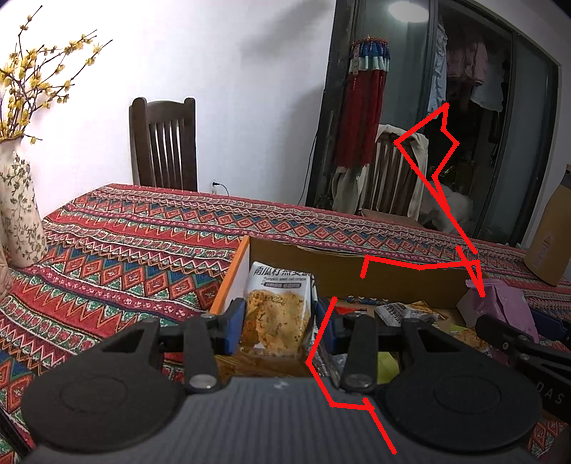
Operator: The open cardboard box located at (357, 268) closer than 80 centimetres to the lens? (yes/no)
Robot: yes
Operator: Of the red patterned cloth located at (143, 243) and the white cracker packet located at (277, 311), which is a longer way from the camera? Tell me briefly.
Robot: Farther: the red patterned cloth
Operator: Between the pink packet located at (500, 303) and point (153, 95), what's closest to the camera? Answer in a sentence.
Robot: The pink packet located at (500, 303) is nearer the lens.
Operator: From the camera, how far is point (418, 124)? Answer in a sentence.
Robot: The camera is 170.0 centimetres from point (418, 124).
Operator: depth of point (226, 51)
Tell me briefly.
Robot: 122.7 centimetres, roughly.
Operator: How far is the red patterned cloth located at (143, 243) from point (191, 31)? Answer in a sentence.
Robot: The distance is about 93.7 centimetres.
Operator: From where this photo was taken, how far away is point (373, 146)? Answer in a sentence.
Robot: The camera is 136.5 centimetres from point (373, 146).
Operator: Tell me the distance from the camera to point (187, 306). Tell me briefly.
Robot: Somewhere near 28.2 centimetres.
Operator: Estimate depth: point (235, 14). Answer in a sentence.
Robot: It's 114.4 centimetres away.
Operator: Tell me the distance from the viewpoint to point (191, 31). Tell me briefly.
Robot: About 78.4 centimetres from the camera.
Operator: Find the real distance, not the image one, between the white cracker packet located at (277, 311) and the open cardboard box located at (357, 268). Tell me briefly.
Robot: Estimated: 19.8 centimetres.
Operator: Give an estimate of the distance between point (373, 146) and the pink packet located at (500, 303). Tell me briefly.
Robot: roughly 138.4 centimetres
